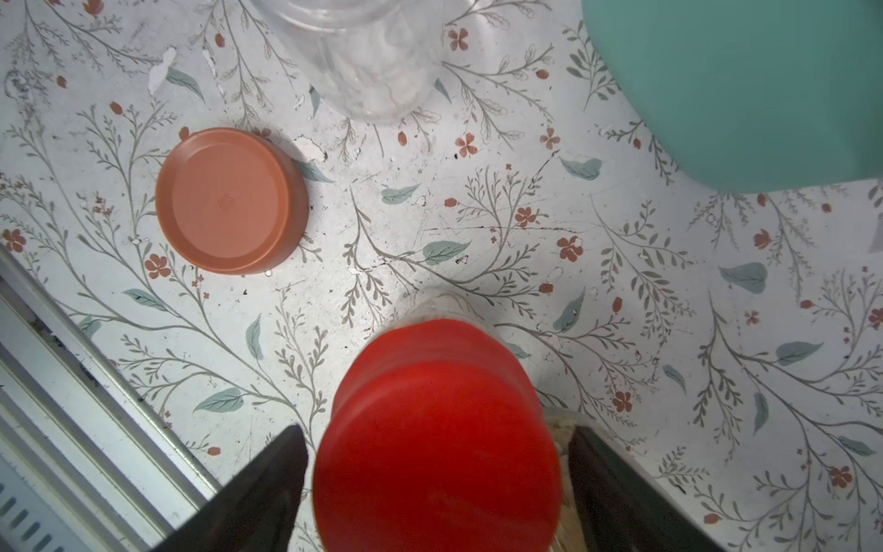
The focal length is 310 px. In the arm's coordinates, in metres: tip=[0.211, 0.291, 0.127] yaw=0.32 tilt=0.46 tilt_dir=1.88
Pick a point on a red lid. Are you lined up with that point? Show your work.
Red lid: at (430, 429)
Going straight down, the gripper lands at: (440, 446)
Gap right in the image ≈ -0.003 m
Gap up in the image ≈ 0.015 m
Image right, in the arm's axes = (cos(yaw), sin(yaw)) = (cos(0.32), sin(0.32)) = (0.949, 0.315)
Image up, in the arm's axes = (-sin(yaw), cos(yaw)) = (-0.315, 0.949)
Move = gap right * image right + gap up * image up = -0.003 * (0.949, 0.315) + 0.015 * (-0.315, 0.949) = (-0.008, 0.013) m
New position = tip + move = (0.211, 0.291) + (-0.008, 0.013) = (0.203, 0.304) m
Length of the move = sqrt((-0.008)^2 + 0.013^2) = 0.015 m
Lined up (within 0.02 m)? 0.015 < 0.02, so yes
